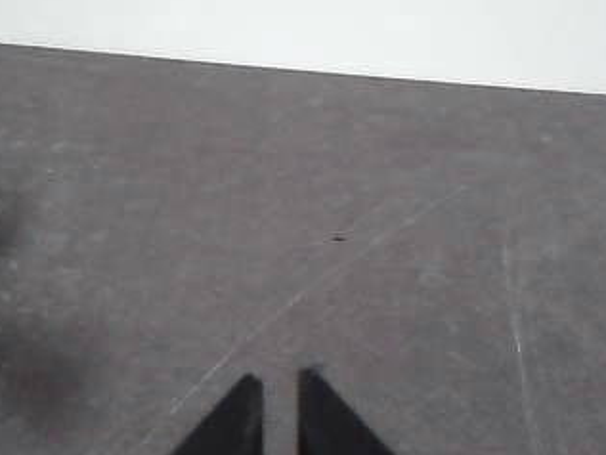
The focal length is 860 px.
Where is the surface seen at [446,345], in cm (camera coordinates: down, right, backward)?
(5.4, 6.5, -39.8)

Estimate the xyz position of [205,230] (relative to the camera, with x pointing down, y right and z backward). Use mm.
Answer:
(2, -53, -466)

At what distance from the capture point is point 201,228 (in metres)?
0.47

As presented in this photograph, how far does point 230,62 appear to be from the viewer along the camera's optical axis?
2.357 ft

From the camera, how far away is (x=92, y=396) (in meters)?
0.34

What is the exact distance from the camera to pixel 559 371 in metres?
0.39

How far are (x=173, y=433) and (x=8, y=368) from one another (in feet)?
0.25

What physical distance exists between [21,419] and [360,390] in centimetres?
13.5

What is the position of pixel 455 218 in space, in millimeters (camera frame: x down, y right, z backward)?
(-5, 90, -511)

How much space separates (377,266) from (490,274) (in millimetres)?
60

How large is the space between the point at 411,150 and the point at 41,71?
29.0 cm

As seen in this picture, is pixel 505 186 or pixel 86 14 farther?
pixel 86 14

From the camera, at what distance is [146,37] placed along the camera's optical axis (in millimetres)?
706

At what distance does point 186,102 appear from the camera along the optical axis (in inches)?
24.95

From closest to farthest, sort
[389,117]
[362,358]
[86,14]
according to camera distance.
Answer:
1. [362,358]
2. [389,117]
3. [86,14]

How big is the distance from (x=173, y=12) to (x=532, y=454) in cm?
48.4

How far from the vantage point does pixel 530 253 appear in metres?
0.48

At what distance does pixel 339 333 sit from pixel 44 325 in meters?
0.13

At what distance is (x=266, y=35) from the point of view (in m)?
0.71

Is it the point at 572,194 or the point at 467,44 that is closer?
the point at 572,194

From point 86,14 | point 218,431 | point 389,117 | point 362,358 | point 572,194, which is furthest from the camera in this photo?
point 86,14

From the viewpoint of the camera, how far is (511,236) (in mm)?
499

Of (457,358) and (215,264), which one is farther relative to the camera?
(215,264)
